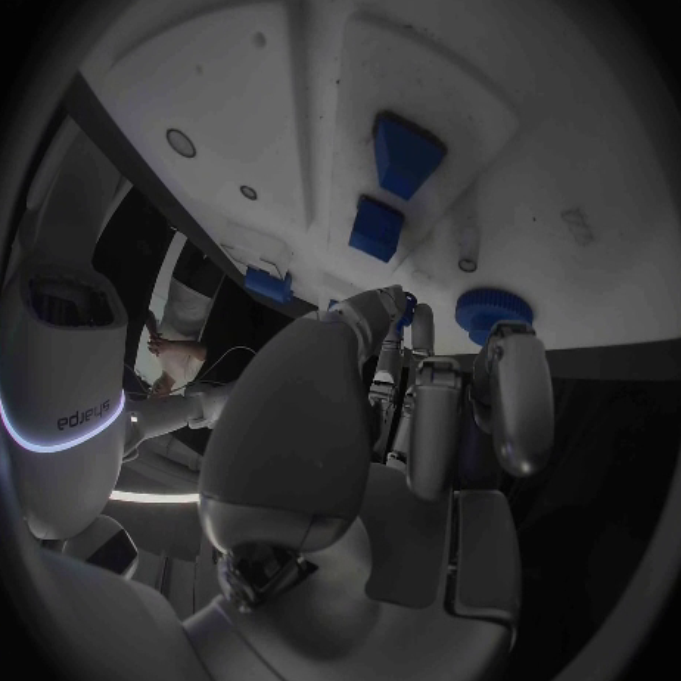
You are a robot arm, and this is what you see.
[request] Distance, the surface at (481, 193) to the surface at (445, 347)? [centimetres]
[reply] 21.2 centimetres.
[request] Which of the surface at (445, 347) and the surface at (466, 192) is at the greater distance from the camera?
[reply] The surface at (445, 347).
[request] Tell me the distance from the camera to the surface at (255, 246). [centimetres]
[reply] 17.3 centimetres.
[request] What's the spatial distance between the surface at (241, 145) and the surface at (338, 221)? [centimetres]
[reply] 6.3 centimetres.
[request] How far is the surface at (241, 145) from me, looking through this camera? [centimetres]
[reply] 7.3 centimetres.
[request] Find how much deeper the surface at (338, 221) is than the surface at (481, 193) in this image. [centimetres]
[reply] 4.7 centimetres.
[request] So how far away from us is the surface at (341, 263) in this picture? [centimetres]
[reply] 17.2 centimetres.
